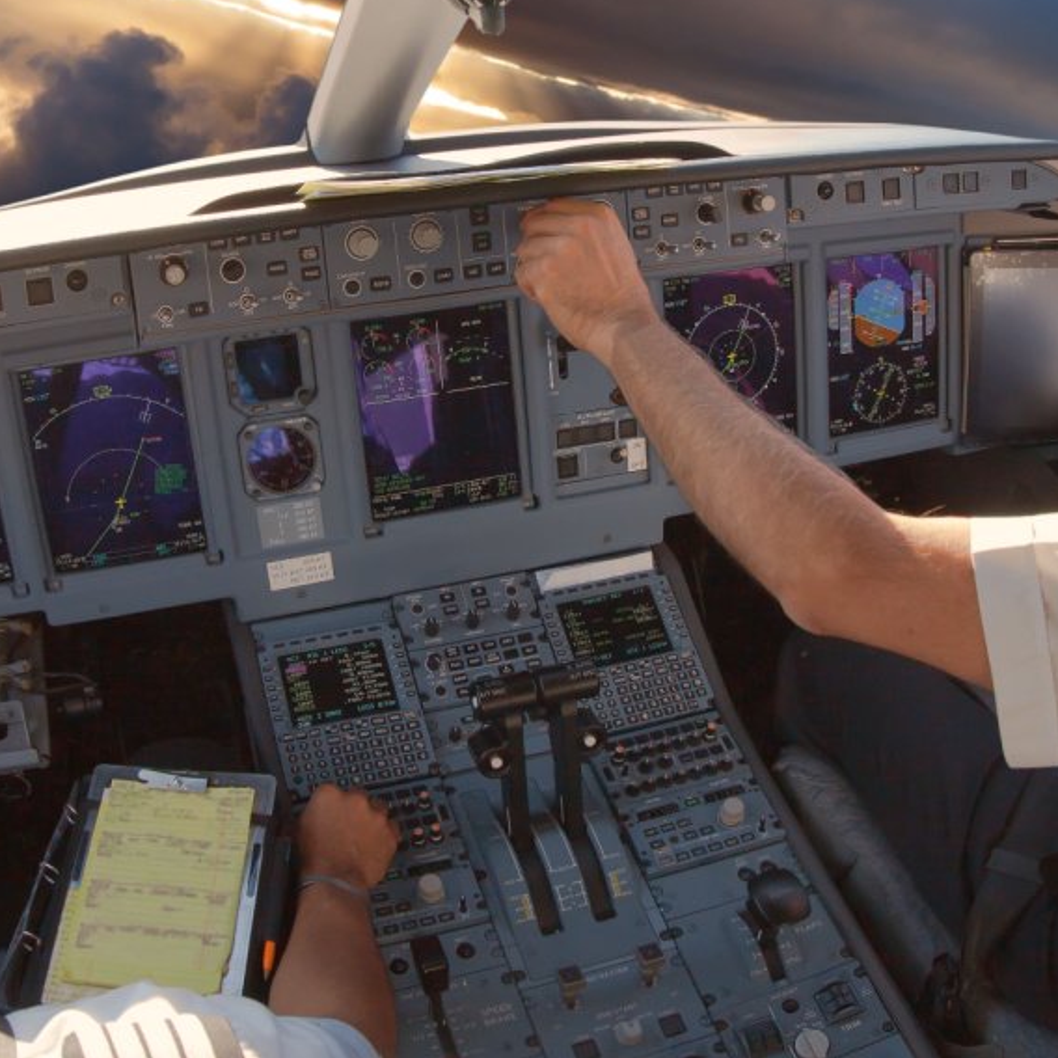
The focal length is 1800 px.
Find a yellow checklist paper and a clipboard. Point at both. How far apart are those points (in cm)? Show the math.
Yellow checklist paper: pixel (155, 893), depth ~ 134.3 cm
Clipboard: pixel (131, 824), depth ~ 140.8 cm
Offset in the image plane ~ 4.6 cm
Depth offset = 140.8 - 134.3 = 6.5 cm
Straight-line distance = sqrt(offset in the image plane**2 + depth offset**2) = sqrt(4.6**2 + 6.5**2) = 8.0 cm
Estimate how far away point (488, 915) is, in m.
1.50
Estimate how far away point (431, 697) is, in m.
1.72
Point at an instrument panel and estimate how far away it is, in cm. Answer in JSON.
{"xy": [369, 388], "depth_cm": 177.2}
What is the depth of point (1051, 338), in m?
2.00
